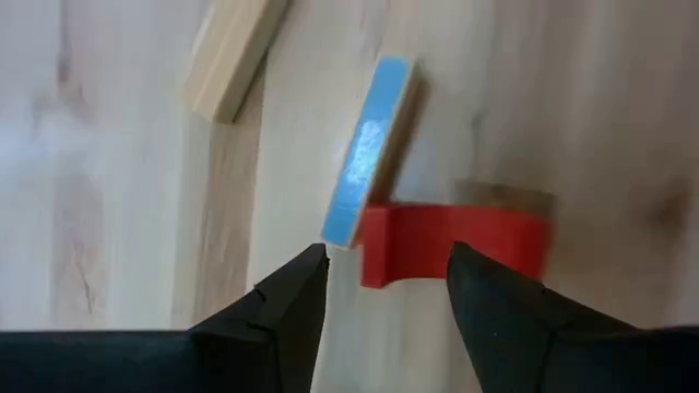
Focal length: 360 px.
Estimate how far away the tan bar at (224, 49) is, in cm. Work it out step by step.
Actual span: about 2.9 cm
Edges: (197, 37), (259, 65)
Span in the image = sqrt((259 - 197)^2 + (65 - 37)^2) = 68 px
Distance = focal length * actual span / span in the image = 360 * 2.9 / 68 = 15.4 cm
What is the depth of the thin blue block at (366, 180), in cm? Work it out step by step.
Actual span: about 7.1 cm
Edges: (344, 247), (408, 57)
Span in the image = sqrt((408 - 344)^2 + (247 - 57)^2) = 200 px
Distance = focal length * actual span / span in the image = 360 * 7.1 / 200 = 12.8 cm
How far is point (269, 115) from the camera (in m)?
0.165
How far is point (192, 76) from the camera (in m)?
0.157
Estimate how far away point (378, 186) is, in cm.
13.9
